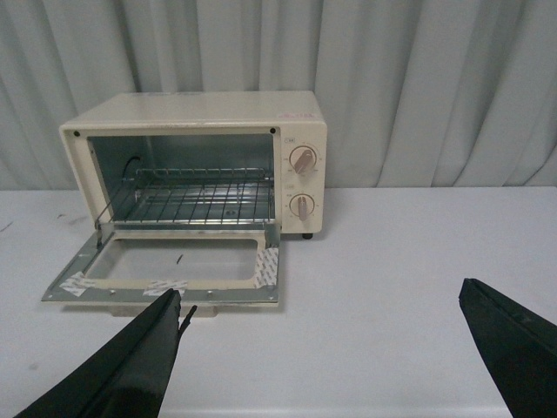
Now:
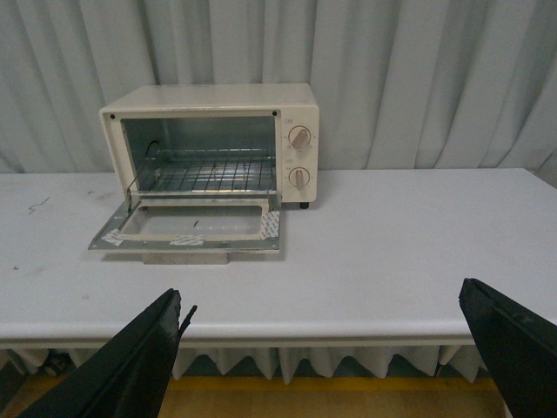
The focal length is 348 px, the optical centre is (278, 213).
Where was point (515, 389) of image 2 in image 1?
on the gripper
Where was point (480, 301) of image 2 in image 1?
on the gripper
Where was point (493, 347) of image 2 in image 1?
on the gripper
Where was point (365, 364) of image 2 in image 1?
hidden
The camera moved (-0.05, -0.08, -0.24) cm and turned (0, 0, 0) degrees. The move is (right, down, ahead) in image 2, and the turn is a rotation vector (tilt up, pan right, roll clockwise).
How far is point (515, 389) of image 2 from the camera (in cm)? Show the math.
Match in image 1: it moves with the camera, so can't triangulate
Estimated depth ≈ 8.2 cm
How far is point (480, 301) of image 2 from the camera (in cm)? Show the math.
Match in image 1: it moves with the camera, so can't triangulate
Estimated depth ≈ 9.1 cm
